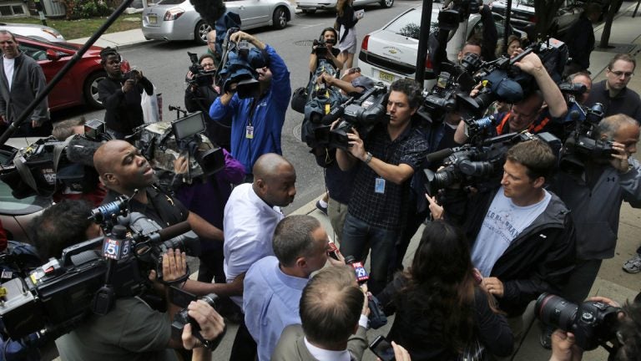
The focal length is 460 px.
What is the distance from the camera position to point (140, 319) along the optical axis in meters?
2.13

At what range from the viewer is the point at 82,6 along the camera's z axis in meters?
14.7

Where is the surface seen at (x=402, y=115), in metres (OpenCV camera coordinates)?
(0.56, -0.44, 3.11)

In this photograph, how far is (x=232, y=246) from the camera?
263cm

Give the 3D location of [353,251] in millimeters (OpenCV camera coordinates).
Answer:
(247, 528, 3438)

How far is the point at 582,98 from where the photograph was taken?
405cm

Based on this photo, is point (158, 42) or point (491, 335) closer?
point (491, 335)

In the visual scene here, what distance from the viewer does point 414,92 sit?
10.2 ft

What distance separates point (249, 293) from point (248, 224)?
48 cm

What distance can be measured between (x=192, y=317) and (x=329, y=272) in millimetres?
600

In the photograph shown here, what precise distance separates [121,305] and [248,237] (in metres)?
0.75

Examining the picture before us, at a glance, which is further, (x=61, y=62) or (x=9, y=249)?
(x=61, y=62)

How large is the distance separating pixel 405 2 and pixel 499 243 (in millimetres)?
19439

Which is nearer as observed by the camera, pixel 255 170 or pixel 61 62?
pixel 255 170

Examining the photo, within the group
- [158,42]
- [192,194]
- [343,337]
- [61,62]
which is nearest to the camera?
[343,337]

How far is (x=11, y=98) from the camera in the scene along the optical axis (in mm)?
5645

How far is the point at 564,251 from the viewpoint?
247 cm

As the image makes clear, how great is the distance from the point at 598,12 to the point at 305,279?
8565 mm

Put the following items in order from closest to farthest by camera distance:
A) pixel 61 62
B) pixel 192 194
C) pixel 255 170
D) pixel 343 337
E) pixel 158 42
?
1. pixel 343 337
2. pixel 255 170
3. pixel 192 194
4. pixel 61 62
5. pixel 158 42

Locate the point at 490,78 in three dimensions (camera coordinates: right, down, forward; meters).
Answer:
(1.19, -0.71, 3.21)

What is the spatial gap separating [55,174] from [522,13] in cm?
1099

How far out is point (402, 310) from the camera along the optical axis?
218 cm

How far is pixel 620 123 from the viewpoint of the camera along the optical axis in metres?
2.95
